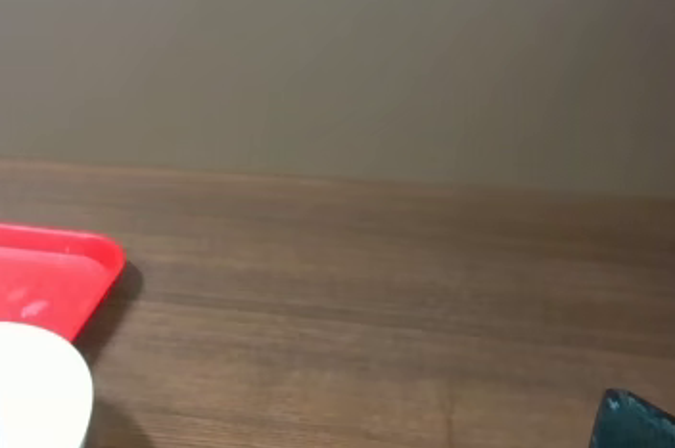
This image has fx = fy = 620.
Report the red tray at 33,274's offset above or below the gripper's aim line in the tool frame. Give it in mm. down: 173
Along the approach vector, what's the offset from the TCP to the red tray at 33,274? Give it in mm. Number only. 311
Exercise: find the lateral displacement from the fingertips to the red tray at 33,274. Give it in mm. left: 191
